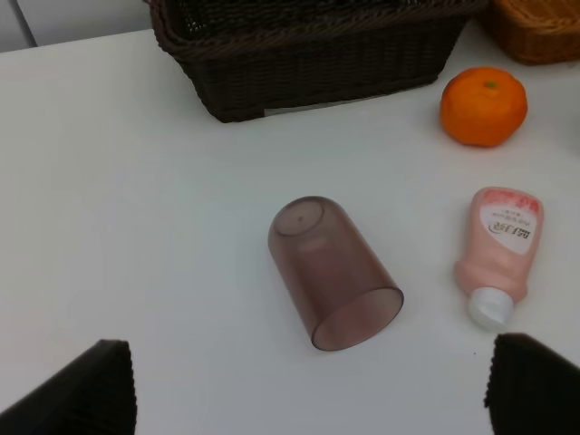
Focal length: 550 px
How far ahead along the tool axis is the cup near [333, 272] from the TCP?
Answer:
Around 19.0 centimetres to go.
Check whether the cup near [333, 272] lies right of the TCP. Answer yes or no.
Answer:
yes
